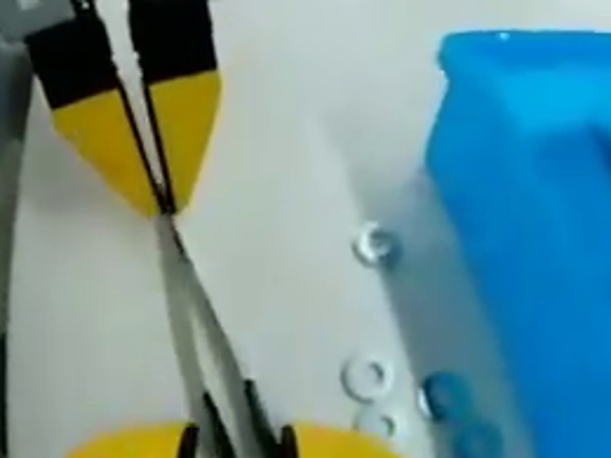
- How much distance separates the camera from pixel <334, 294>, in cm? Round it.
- About 16 centimeters from the camera.
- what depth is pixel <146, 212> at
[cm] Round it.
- Depth: 15 centimeters.
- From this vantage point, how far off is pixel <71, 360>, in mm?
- I'd say 136 millimeters.
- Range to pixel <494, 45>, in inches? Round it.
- 6 inches.
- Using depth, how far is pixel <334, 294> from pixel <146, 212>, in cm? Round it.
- About 7 centimeters, straight-line.
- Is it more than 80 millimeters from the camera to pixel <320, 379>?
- Yes
